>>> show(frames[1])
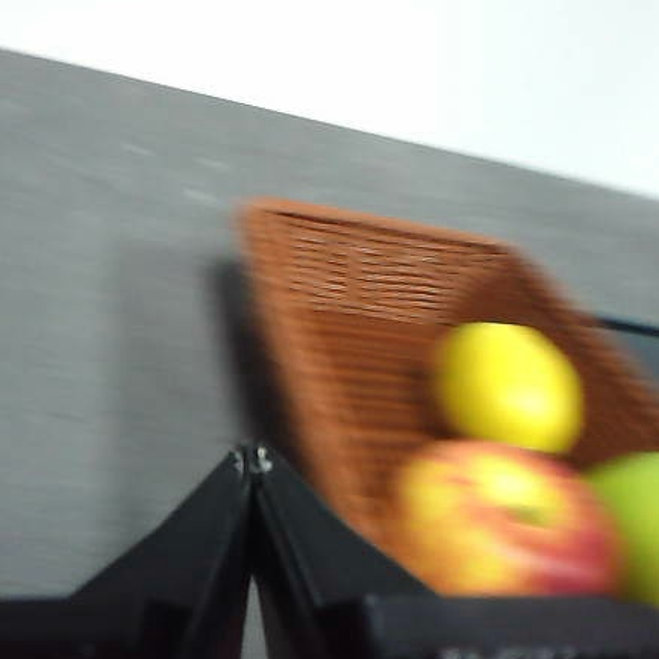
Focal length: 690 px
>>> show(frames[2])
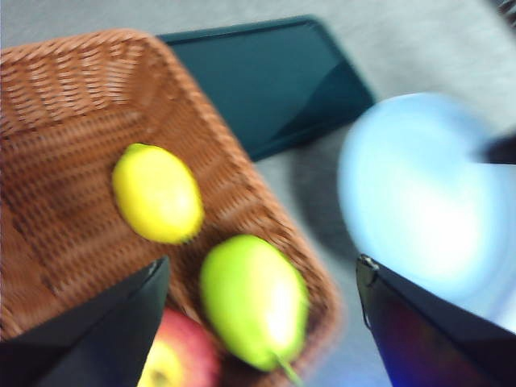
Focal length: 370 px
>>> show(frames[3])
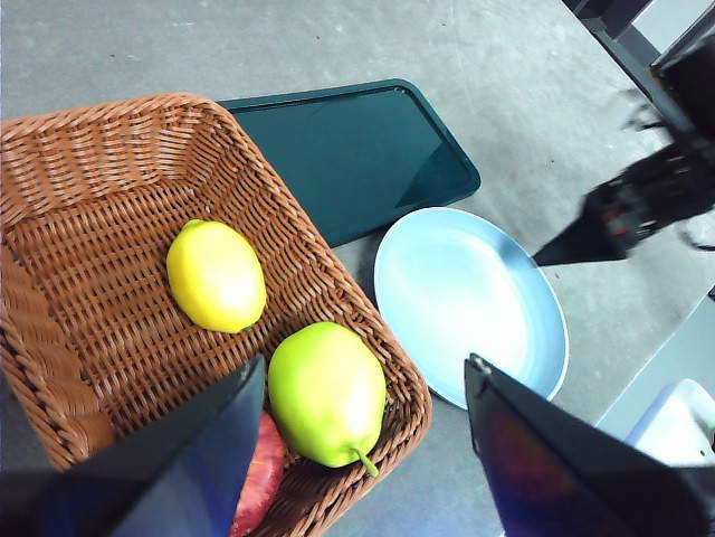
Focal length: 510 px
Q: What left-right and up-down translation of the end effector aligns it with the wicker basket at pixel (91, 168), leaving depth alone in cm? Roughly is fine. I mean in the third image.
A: Needs 18 cm left and 2 cm up to point at the wicker basket at pixel (91, 168).
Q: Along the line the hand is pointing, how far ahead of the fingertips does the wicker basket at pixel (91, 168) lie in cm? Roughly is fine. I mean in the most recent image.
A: 23 cm in the pointing direction.
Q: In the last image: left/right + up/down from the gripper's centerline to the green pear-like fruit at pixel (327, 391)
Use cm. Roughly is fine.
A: 2 cm left and 9 cm down to line up with the green pear-like fruit at pixel (327, 391).
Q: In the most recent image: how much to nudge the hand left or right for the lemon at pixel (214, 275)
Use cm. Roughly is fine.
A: Close to 9 cm left.
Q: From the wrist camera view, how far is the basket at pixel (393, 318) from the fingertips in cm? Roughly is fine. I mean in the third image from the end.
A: 31 cm away.
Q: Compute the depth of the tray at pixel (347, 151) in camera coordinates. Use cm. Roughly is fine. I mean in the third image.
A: Maybe 49 cm.
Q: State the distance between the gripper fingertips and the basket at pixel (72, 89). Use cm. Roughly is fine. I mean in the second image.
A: It's 25 cm.
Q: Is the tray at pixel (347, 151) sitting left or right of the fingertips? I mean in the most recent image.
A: Easy: left.
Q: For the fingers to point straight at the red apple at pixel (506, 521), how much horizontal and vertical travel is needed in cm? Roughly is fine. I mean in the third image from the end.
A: That's 8 cm right and 6 cm down.
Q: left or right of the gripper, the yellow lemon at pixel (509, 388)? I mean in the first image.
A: Right, as far as I can tell.
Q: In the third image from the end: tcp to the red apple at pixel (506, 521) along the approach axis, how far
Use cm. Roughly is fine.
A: Approximately 6 cm.
